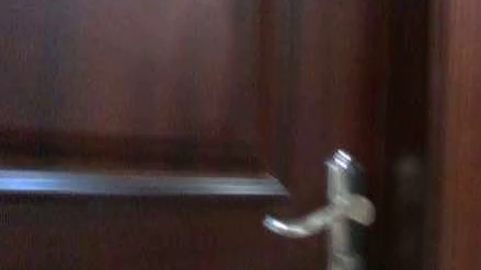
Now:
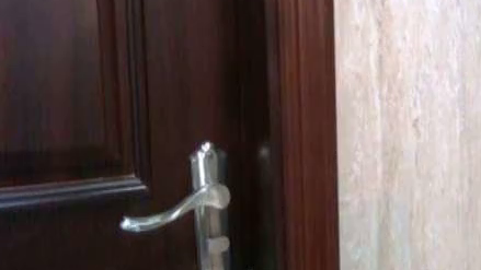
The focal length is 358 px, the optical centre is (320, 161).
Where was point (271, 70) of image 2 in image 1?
[434, 79]
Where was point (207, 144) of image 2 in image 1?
[344, 154]
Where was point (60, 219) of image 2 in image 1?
[206, 212]
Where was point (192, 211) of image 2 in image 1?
[325, 222]
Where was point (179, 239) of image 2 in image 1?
[310, 251]
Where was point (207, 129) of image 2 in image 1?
[345, 138]
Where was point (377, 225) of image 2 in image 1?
out of view
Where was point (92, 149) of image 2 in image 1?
[240, 144]
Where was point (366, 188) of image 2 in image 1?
out of view
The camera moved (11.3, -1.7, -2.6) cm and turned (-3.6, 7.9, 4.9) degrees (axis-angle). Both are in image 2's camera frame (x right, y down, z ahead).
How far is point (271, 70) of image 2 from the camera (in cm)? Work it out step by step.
Match in image 1: (434, 79)
Lens distortion: small, but non-square pixels can throw off triangulation
Depth ≈ 39.4 cm
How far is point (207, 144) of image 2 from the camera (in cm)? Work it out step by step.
Match in image 1: (344, 154)
Lens distortion: small
Corrected for the turn = (344, 154) rotated by (3.6, -7.9, -4.9) degrees = (293, 132)
Disparity in x = 293 − 207 = 86 px
Pixels from centre = 293 − 320 = -27 px
Depth = (focal length × move right − pixels from centre × move ahead) / disparity = (358 × 11.3 − (-27) × (-2.6)) / 86 = (4045.4 − 70.2) / 86 = 3975.2 / 86 = 46.2 cm
